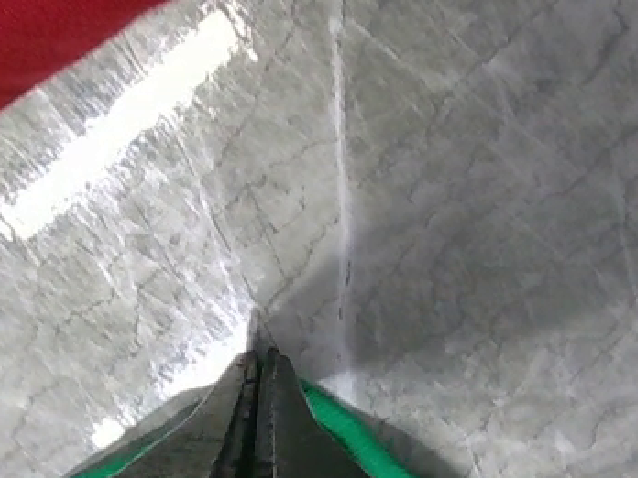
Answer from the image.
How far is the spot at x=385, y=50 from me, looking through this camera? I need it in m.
0.117m
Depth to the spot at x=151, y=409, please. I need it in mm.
161mm
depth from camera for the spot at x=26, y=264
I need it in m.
0.148m
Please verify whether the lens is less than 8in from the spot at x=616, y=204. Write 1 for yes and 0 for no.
1
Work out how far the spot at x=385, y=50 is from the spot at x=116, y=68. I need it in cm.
4.7cm
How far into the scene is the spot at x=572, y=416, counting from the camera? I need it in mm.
142mm
